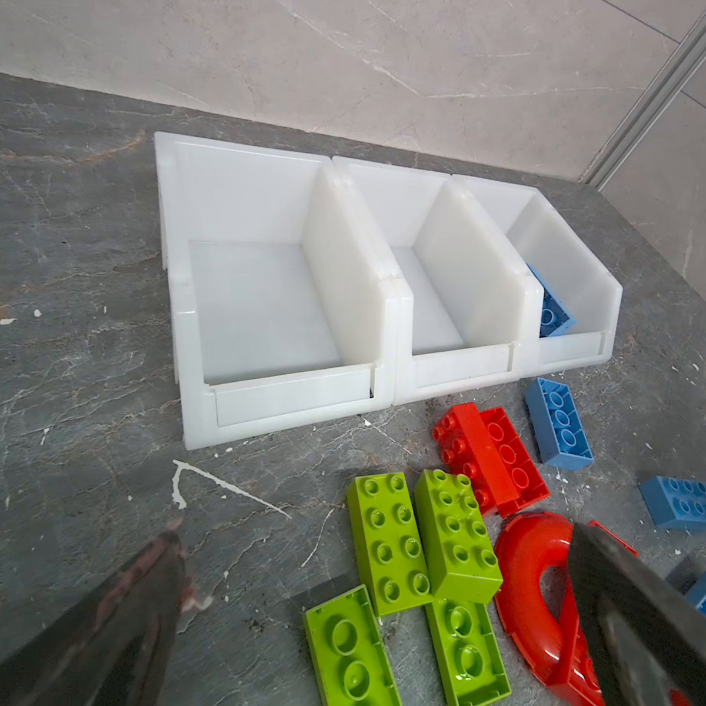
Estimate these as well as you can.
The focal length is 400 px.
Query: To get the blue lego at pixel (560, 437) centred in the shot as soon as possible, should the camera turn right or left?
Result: right
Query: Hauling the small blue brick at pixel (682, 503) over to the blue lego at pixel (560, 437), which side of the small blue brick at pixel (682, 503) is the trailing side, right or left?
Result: right
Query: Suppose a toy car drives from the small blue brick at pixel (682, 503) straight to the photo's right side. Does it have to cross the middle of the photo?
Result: no
